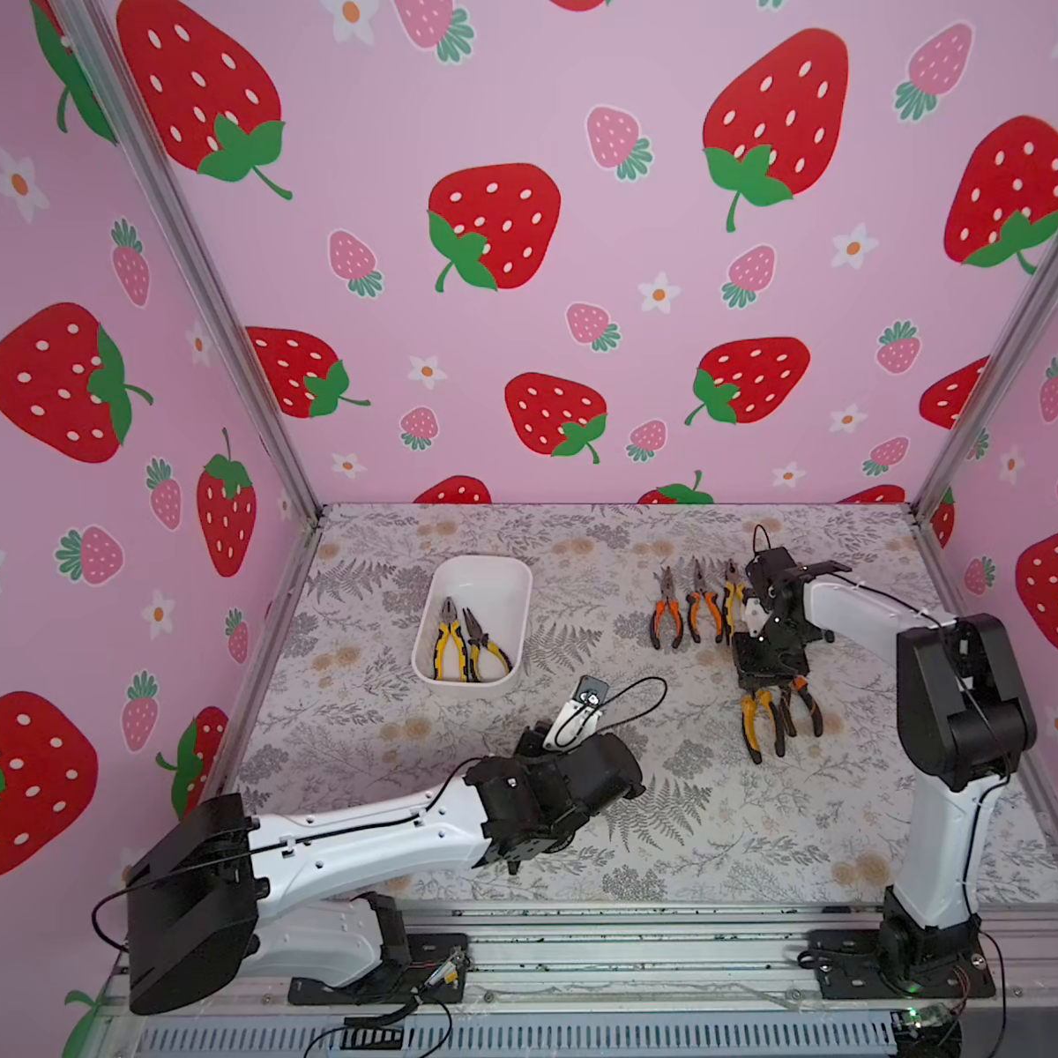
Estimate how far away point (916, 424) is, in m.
1.127
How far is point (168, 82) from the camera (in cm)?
74.9
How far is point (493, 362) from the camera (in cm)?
104.4
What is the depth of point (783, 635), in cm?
83.1
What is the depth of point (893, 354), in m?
1.031
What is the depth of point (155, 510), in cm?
82.8
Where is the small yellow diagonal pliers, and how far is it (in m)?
(480, 640), 1.034 m
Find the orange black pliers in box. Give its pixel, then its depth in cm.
(693, 599), 108.8 cm
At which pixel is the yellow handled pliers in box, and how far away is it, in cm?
(733, 587), 109.6 cm
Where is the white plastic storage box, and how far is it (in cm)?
(497, 587), 109.6 cm
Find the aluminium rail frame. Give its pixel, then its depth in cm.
(547, 976), 75.7 cm
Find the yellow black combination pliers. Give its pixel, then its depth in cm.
(450, 622), 105.0 cm
